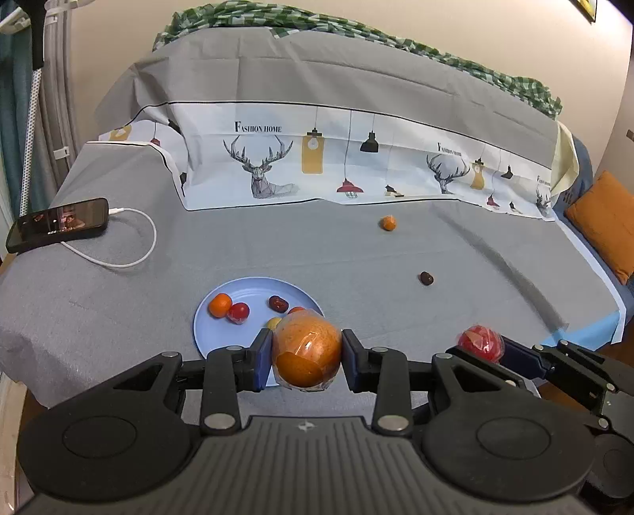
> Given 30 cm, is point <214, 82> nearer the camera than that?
no
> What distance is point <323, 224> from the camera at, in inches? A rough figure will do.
26 in
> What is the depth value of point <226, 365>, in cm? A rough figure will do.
9 cm
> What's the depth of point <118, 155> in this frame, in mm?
447 mm
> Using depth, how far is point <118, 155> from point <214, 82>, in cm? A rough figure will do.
33 cm
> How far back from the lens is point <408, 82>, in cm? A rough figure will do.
71 cm
